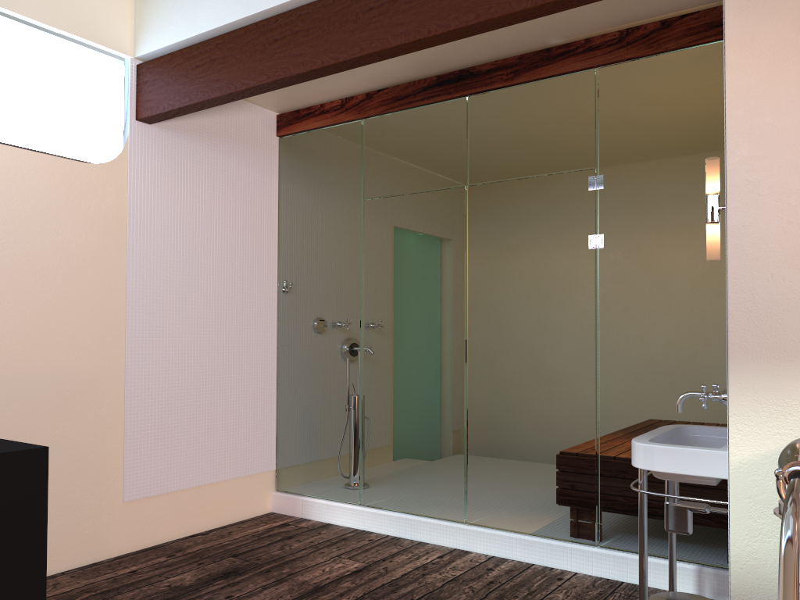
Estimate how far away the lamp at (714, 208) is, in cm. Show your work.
Opposite edges: (712, 156), (713, 260)
Real size ≈ 33.1 cm
Size in the image = √((713 − 712)² + (260 − 156)²) = 104 px
Focal length ≈ 690 px
Depth = focal length × real size ÷ size in the image = 690 × 33.1 ÷ 104 = 219.6 cm
